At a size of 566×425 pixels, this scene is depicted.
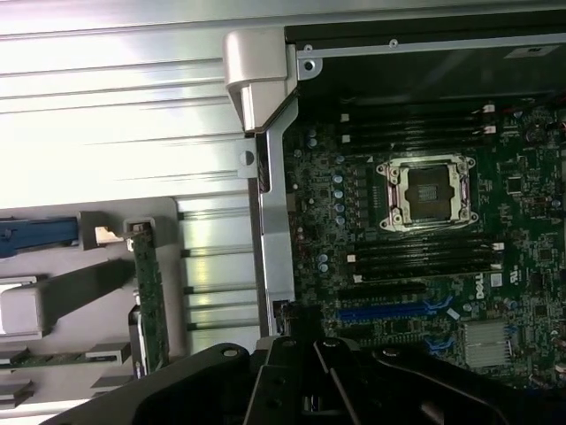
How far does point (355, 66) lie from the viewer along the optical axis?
22.3cm

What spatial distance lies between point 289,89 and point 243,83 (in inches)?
1.08

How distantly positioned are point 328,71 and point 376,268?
20.4cm

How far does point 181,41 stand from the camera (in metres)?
0.362

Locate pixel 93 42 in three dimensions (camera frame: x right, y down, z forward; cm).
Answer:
(-19.9, -18.3, 36.3)

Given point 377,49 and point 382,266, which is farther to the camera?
point 382,266

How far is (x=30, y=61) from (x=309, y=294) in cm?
38.2

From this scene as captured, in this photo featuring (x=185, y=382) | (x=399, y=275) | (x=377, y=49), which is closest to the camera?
(x=185, y=382)

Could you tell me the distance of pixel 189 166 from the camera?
36.8cm

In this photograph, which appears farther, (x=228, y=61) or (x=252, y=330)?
(x=252, y=330)

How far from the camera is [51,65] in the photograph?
0.364 meters

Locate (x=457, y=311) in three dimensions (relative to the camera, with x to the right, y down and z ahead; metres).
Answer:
(0.182, 0.098, 0.358)

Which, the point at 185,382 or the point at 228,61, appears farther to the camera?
the point at 228,61

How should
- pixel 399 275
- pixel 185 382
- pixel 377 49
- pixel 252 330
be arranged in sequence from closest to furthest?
pixel 185 382 < pixel 377 49 < pixel 399 275 < pixel 252 330

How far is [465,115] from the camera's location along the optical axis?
1.141ft

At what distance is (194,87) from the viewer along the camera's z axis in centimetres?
36.4

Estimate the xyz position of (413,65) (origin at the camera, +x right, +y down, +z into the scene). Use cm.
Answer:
(9.0, -10.4, 23.7)

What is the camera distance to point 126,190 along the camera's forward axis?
36.9 centimetres

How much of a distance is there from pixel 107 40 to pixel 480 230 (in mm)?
437

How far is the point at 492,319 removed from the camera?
0.358 m

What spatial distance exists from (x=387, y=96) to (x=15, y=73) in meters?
0.388

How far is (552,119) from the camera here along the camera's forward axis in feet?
1.166

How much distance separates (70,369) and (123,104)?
0.941ft
